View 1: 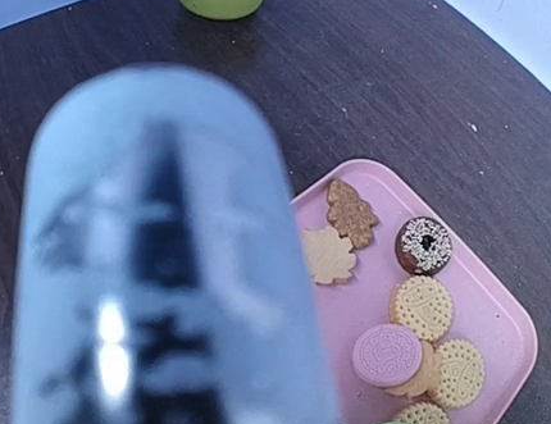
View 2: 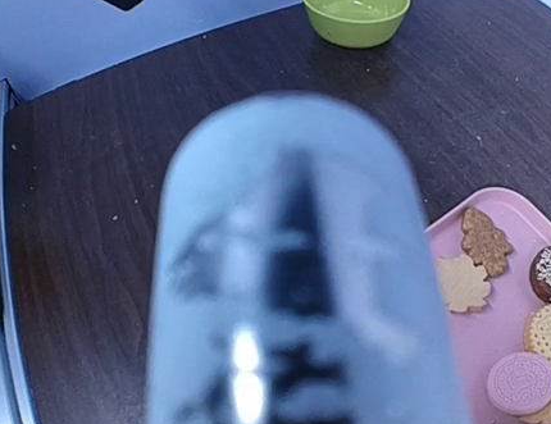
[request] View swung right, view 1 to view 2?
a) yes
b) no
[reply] b
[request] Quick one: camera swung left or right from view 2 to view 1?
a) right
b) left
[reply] a
